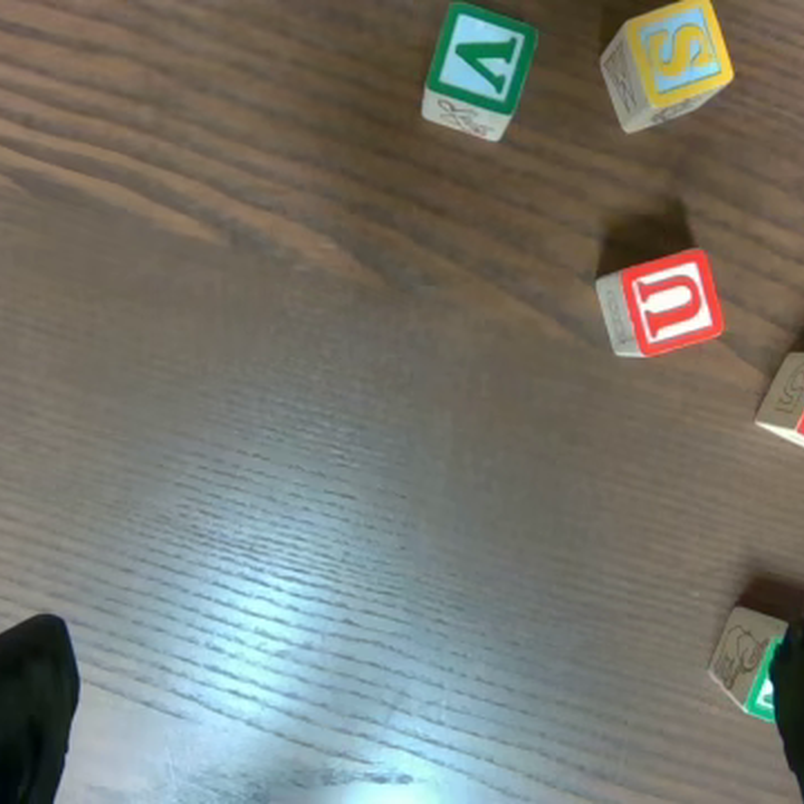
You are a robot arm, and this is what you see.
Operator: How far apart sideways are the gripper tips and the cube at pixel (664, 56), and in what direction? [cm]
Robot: right: 8.0cm
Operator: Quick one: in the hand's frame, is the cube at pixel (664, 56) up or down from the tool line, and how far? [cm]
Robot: up: 7.0cm
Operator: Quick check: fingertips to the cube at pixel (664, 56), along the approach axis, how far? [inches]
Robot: approximately 7.5in
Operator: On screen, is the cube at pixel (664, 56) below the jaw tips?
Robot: no
